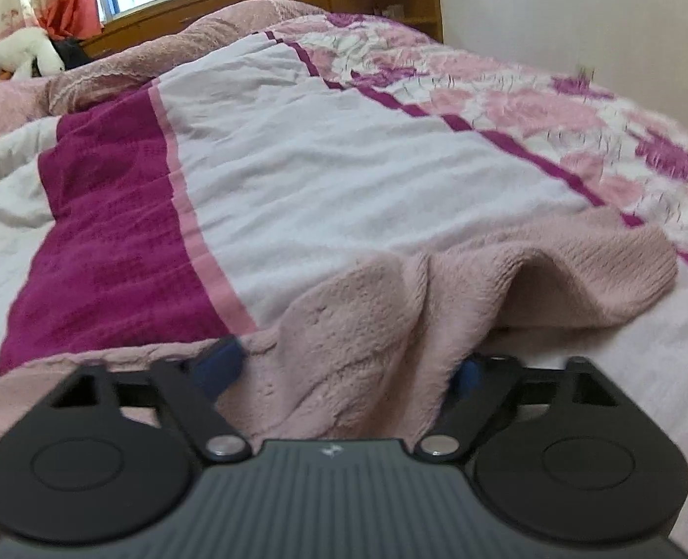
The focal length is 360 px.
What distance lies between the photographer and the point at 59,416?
2.06 inches

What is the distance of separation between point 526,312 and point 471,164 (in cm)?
11.9

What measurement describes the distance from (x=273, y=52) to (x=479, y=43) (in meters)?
1.37

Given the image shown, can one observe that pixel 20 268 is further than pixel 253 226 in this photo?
Yes

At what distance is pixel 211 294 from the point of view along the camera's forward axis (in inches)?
6.77

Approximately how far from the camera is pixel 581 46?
0.90m

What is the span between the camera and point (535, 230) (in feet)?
0.53

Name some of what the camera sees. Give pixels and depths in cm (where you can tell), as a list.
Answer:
- ribbed cuff (623, 263): 12.9 cm
- white plush toy (28, 49)

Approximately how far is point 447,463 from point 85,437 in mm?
64

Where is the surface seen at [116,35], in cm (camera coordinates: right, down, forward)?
(-128.5, -134.4, 141.6)

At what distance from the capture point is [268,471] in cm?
5.2

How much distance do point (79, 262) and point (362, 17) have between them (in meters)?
0.71

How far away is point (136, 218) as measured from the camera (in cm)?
24.4

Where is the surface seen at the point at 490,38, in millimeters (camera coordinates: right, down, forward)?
(652, -1033, 1251)

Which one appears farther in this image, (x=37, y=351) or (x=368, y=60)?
(x=368, y=60)

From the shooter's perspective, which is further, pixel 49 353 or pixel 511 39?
pixel 511 39

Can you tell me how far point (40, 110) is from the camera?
0.43m

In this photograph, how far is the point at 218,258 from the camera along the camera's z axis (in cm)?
19.0
